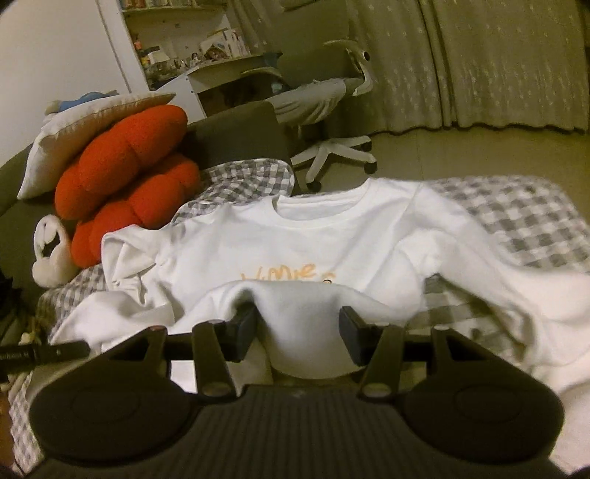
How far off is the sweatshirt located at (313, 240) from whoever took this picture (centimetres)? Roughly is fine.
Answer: 28
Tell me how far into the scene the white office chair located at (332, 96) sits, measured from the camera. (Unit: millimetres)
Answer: 965
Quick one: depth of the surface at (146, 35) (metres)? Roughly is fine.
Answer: 0.98
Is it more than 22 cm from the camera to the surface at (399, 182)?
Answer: yes
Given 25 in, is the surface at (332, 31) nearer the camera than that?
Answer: no
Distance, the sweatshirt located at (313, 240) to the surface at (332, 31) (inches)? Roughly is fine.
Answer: 50
